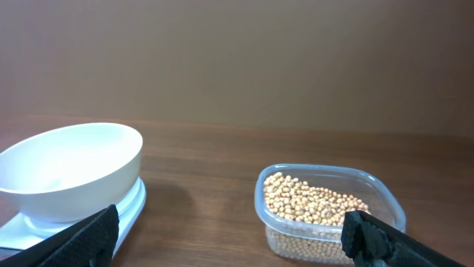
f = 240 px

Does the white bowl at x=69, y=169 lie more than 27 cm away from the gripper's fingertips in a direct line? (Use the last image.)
Yes
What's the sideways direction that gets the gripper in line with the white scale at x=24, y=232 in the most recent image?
left
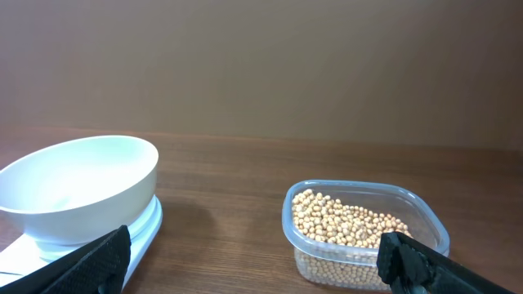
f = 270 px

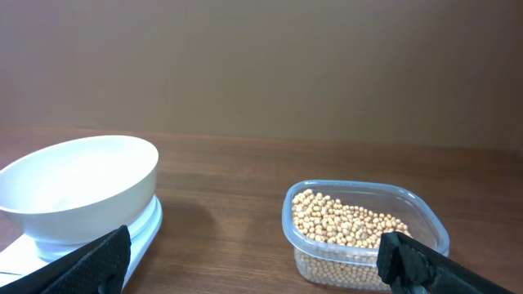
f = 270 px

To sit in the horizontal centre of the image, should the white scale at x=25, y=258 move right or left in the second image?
right
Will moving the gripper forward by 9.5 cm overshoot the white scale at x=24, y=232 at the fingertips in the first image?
No
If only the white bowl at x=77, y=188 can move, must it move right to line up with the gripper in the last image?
Yes
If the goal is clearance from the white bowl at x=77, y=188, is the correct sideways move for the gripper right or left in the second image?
right
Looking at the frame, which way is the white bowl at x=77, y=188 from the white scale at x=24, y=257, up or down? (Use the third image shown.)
up
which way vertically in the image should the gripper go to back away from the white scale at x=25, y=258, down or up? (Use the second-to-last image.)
up
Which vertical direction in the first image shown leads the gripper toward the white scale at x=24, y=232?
down
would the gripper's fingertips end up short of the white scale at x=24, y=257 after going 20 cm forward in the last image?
No
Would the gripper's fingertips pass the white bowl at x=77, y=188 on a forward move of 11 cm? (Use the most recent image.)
No
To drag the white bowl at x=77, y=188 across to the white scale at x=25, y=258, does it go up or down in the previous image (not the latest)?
down
